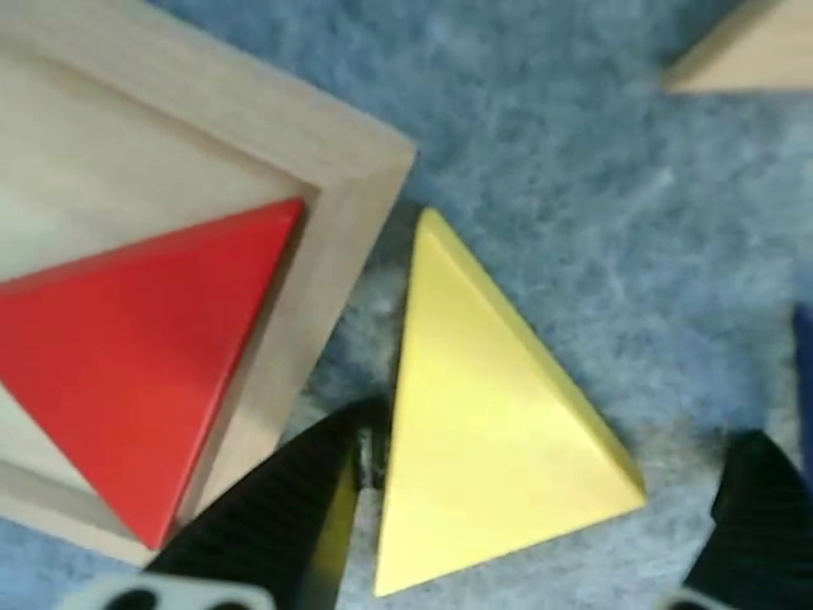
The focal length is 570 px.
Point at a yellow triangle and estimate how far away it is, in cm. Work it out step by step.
Pixel: (482, 421)
Endpoints: (393, 401), (607, 425)
Size in the image = √((607 - 393)² + (425 - 401)²) = 215 px
Physical size ≈ 3.9 cm
Distance = focal length × physical size / size in the image = 570 × 3.9 / 215 = 10.3 cm
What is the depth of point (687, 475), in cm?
11.2
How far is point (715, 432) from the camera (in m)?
0.10
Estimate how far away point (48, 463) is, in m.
0.13
